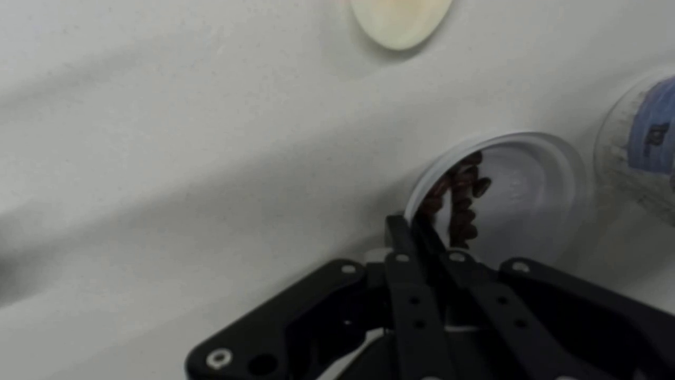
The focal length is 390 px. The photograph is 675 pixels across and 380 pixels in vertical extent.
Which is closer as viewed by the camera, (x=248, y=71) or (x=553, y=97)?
(x=248, y=71)

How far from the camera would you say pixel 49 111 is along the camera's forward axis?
0.400ft

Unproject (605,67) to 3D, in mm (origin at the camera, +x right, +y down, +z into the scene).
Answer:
(115, -54, 168)

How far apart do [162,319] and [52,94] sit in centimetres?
10.0

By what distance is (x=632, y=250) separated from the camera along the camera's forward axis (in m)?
0.229

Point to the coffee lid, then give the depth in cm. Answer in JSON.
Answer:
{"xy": [528, 210], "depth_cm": 19.5}

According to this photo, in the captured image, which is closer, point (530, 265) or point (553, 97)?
point (530, 265)

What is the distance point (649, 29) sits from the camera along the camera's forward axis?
0.539 ft

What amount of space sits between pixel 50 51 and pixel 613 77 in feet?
0.703

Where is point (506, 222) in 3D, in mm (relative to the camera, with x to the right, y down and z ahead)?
(84, 16, 195)

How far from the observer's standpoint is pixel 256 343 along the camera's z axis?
89mm

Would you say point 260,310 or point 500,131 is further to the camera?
point 500,131

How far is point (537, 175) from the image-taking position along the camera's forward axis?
18.6 centimetres

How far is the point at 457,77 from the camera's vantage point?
15.2cm

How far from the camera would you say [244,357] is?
0.279ft

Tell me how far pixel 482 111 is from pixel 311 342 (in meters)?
0.116

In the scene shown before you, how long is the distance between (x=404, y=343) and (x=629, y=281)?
231 millimetres

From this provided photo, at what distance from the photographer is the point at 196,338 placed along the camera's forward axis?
180 mm
